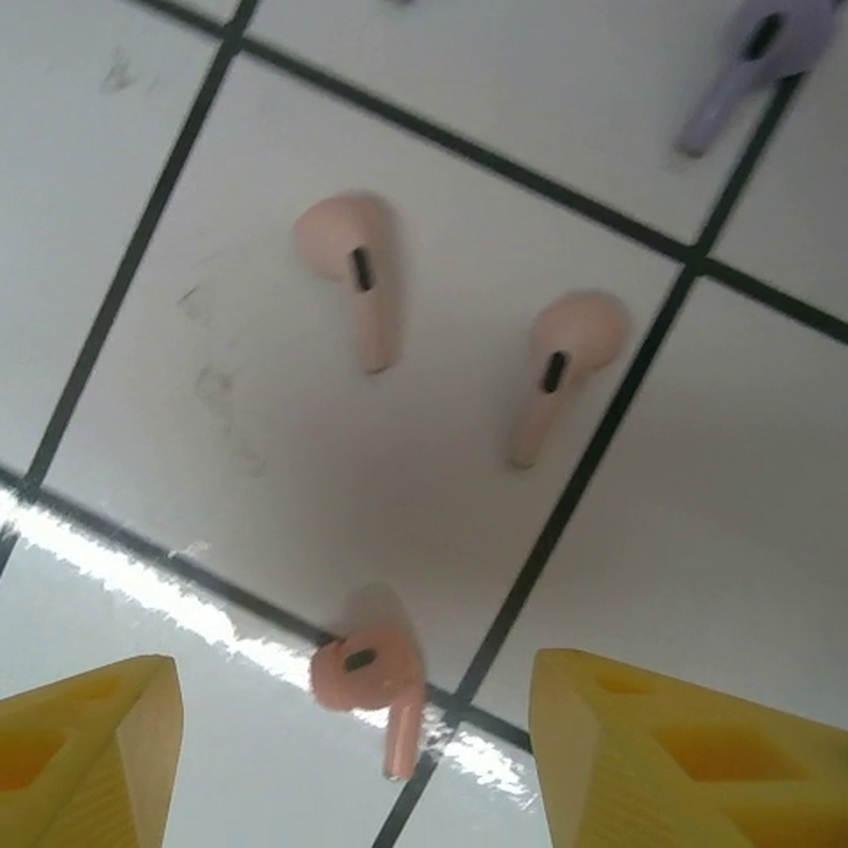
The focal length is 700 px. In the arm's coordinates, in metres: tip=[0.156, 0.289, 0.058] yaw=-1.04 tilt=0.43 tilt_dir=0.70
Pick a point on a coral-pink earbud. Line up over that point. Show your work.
Coral-pink earbud: pixel (371, 675)
Where the gripper would land: (371, 591)
Offset right in the image ~ 0.000 m
Offset up in the image ~ -0.013 m
Image right, in the arm's axes = (cos(yaw), sin(yaw)) = (cos(-1.04), sin(-1.04)) = (0.506, -0.862)
Image up, in the arm's axes = (-sin(yaw), cos(yaw)) = (0.862, 0.506)
Move = offset right * image right + offset up * image up = 0.000 * (0.506, -0.862) + (-0.013) * (0.862, 0.506) = (-0.011, -0.007) m
Goal = tip + move = (0.156, 0.289) + (-0.011, -0.007) = (0.145, 0.282) m
Length of the move = sqrt((-0.011)**2 + (-0.007)**2) = 0.013 m
Lined up before moving (within 0.02 m)? 0.013 < 0.02, so yes
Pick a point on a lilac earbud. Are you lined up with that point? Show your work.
Lilac earbud: pixel (755, 62)
Where the gripper would land: (371, 591)
Offset right in the image ~ 0.070 m
Offset up in the image ~ 0.095 m
Image right, in the arm's axes = (cos(yaw), sin(yaw)) = (cos(-1.04), sin(-1.04)) = (0.506, -0.862)
Image up, in the arm's axes = (-sin(yaw), cos(yaw)) = (0.862, 0.506)
Move = offset right * image right + offset up * image up = 0.070 * (0.506, -0.862) + 0.095 * (0.862, 0.506) = (0.117, -0.012) m
Goal = tip + move = (0.156, 0.289) + (0.117, -0.012) = (0.273, 0.277) m
Length of the move = sqrt(0.117**2 + (-0.012)**2) = 0.118 m
Lined up (within 0.02 m)? 0.118 >= 0.02, so no
